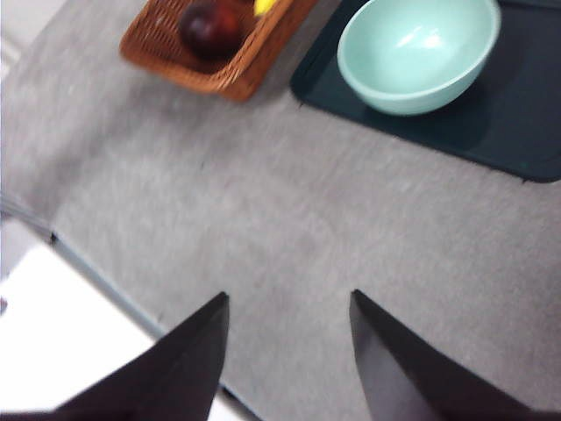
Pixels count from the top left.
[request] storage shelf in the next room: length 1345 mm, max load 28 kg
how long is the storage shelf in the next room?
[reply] 1345 mm
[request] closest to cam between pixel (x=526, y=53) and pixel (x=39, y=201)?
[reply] Looks like pixel (x=526, y=53).
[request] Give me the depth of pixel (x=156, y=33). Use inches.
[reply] 19.0 inches or so.
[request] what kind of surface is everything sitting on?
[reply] a grey, speckled surface
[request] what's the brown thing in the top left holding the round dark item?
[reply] it's a woven basket.
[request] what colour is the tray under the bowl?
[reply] black
